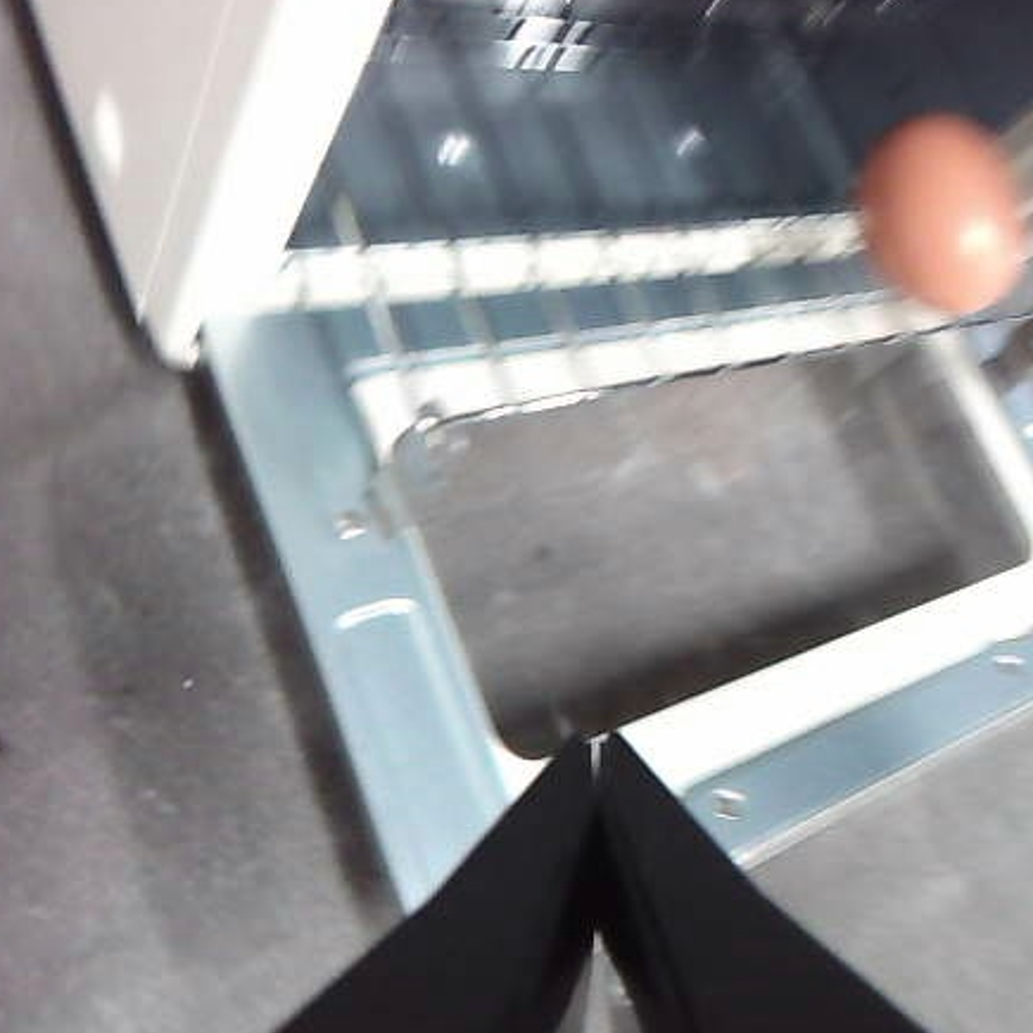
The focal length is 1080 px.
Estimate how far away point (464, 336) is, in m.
0.290
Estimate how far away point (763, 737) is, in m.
0.287
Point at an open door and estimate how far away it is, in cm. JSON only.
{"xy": [863, 718], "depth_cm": 30.5}
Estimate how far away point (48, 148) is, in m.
0.297
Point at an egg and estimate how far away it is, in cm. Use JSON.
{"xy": [941, 214], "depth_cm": 32.8}
